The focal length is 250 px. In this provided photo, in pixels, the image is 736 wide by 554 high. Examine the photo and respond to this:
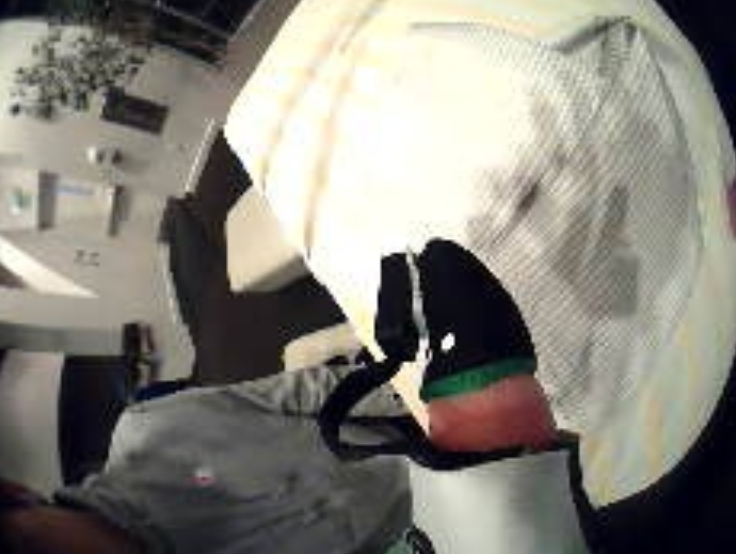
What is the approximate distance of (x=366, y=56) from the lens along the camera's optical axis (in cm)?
26.9

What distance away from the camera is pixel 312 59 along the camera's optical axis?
1.115ft

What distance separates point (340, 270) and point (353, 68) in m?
0.290

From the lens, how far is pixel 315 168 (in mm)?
319

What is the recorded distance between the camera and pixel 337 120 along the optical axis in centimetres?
29.8

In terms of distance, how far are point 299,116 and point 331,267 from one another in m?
0.266

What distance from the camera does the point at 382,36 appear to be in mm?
253

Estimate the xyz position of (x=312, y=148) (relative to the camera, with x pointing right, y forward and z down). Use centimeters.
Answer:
(-7.7, 32.6, -18.7)

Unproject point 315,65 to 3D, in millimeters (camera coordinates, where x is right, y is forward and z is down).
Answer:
(-78, 335, -370)

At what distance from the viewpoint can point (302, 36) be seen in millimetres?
366

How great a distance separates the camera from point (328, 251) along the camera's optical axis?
0.302 metres

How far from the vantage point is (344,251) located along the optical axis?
0.287 metres

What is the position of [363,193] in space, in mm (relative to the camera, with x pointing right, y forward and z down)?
(-4, 270, -93)

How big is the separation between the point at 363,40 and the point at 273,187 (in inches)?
11.05

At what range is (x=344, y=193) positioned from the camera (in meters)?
0.287
